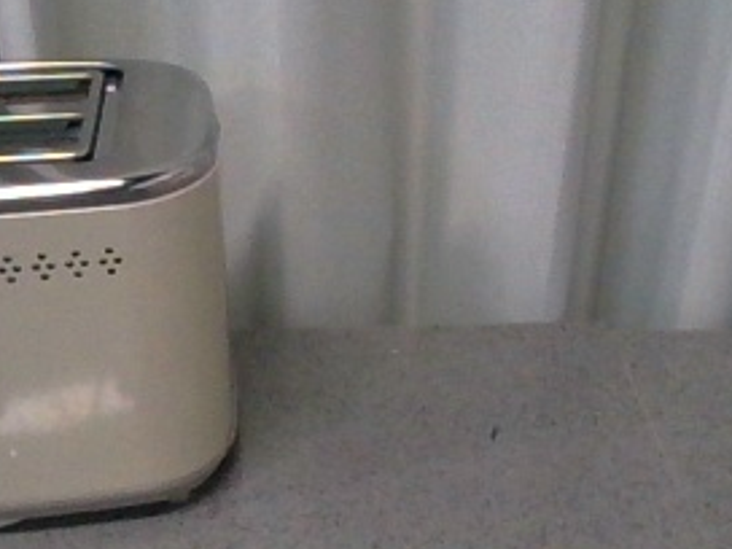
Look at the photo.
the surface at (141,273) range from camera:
43.9 cm
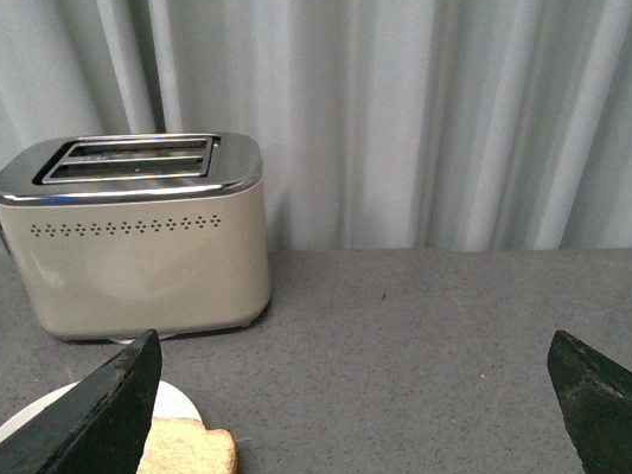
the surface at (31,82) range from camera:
52.8 cm
